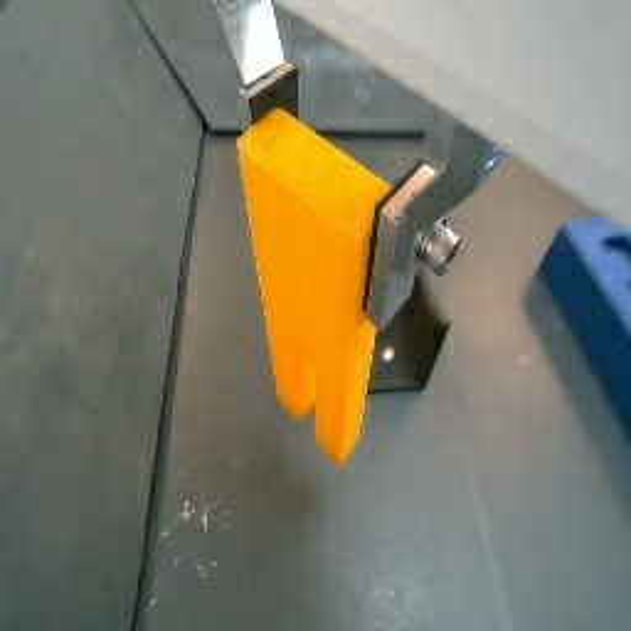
Figure out the depth difference between the spot at pixel 18,117 and the closer spot at pixel 393,225
[inches] Round it. Leave out the unit.

8

Can you tell how far the spot at pixel 178,255 is from the camera (inches)? Round it. Leave out the unit.

15

How far is the spot at pixel 178,255 from the spot at pixel 264,124 (inches)? Round it. Leave out the unit.

11

